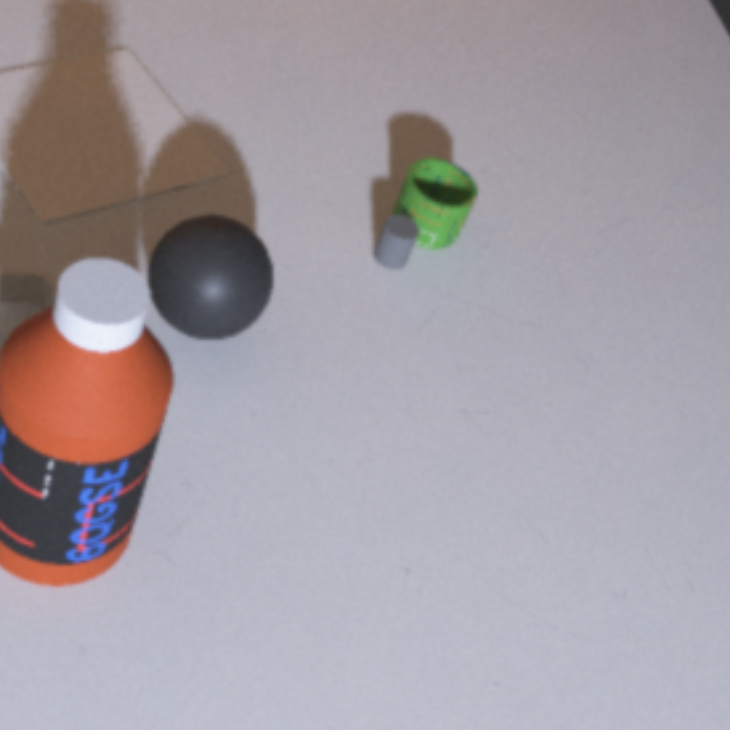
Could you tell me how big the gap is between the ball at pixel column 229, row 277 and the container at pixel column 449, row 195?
4.1in
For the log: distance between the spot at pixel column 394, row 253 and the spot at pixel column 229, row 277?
4.9in
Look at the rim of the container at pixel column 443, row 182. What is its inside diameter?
1.3in
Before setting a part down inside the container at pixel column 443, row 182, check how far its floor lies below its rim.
1.0in
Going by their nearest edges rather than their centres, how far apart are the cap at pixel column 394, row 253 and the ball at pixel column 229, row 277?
3.1in
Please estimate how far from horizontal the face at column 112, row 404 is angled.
57°
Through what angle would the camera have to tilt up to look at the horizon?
46°
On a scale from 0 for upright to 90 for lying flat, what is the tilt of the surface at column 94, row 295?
90°
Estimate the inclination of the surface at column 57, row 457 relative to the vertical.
0°
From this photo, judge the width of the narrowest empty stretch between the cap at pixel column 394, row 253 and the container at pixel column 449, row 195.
0.4in
